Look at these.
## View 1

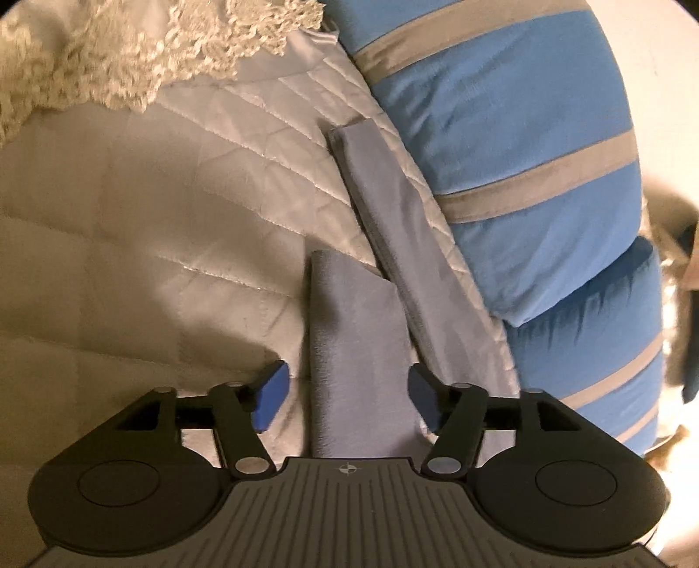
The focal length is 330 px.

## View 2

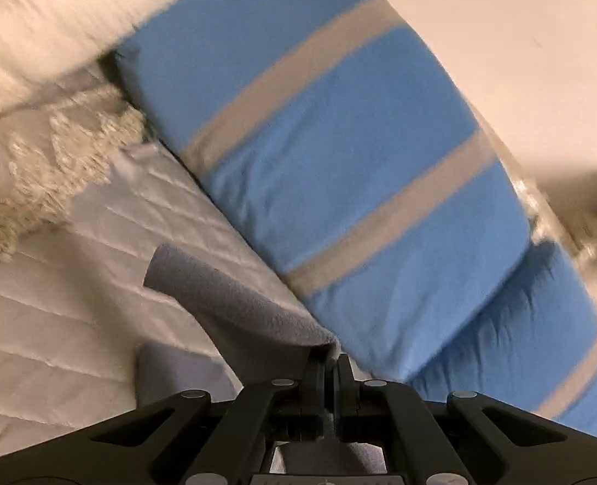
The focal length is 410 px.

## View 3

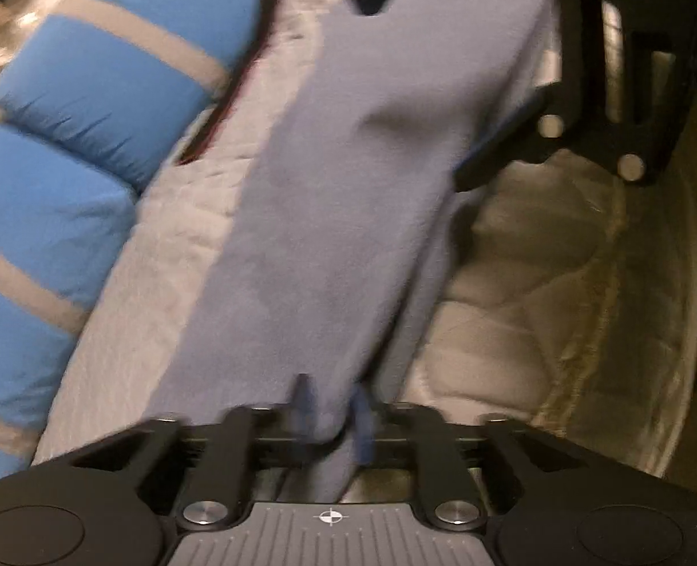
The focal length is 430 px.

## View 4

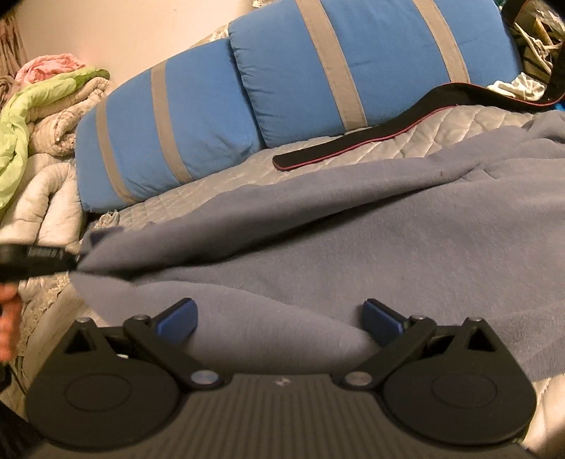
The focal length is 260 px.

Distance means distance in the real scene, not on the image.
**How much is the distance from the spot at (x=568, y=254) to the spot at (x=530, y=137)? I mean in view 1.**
6.5 inches or so.

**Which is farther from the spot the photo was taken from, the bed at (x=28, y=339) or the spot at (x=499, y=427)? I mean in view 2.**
The bed at (x=28, y=339), I'd say.

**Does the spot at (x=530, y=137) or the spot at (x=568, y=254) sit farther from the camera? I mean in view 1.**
The spot at (x=568, y=254) is the farther one.

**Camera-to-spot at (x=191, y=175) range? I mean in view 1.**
It's 5.5 inches away.

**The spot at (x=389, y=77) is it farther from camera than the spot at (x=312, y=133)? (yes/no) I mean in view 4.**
no

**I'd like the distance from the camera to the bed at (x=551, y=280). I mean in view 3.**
Its depth is about 5.8 inches.

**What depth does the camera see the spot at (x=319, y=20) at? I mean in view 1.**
It's 9.5 inches away.

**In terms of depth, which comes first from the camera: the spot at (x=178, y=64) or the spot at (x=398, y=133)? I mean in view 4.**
That would be the spot at (x=398, y=133).

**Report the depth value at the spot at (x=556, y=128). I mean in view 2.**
Approximately 25.7 inches.

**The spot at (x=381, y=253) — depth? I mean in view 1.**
9.9 inches, roughly.

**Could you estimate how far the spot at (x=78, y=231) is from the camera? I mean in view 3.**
The spot at (x=78, y=231) sits about 19.0 inches away.

